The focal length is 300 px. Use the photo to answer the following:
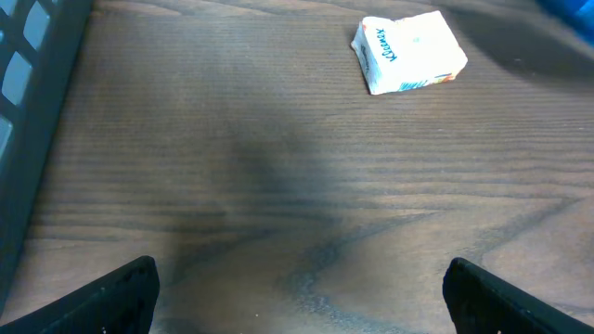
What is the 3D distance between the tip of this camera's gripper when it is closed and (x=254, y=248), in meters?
0.085

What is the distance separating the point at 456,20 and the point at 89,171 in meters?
0.314

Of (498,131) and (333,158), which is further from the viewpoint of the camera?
(498,131)

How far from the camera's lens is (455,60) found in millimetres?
216

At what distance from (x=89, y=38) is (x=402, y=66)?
0.735 ft

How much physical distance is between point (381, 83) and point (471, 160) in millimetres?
86

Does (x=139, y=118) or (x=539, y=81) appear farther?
(x=539, y=81)

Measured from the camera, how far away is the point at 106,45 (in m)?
0.214

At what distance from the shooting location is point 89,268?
160mm

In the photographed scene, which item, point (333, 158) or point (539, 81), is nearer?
point (333, 158)

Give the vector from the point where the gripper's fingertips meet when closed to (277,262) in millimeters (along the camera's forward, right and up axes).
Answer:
(79, -12, -21)

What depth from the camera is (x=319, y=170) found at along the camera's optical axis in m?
0.199

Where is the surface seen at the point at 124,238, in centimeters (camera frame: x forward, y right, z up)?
(16.8, -9.8, -4.0)

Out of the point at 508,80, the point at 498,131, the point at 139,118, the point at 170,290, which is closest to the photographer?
the point at 170,290

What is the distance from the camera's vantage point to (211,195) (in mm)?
184

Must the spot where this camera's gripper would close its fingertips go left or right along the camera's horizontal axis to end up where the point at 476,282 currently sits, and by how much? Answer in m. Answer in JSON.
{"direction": "right", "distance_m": 0.048}

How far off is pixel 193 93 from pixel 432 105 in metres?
0.178

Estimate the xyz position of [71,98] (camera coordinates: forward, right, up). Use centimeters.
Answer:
(19.5, -14.9, 4.5)

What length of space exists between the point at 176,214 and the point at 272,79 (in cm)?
11.6

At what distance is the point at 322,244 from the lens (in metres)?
0.181

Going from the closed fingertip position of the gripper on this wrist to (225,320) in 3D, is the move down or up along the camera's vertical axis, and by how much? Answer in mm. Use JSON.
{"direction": "down", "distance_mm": 48}

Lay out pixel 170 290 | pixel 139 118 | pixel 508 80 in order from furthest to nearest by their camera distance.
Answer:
pixel 508 80
pixel 139 118
pixel 170 290

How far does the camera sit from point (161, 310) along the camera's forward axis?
157 mm

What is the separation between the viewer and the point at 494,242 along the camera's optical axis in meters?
0.195

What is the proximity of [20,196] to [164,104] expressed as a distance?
92 millimetres

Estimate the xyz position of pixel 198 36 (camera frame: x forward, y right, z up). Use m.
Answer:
(0.229, -0.077, 0.100)

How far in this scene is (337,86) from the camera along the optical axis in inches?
8.93
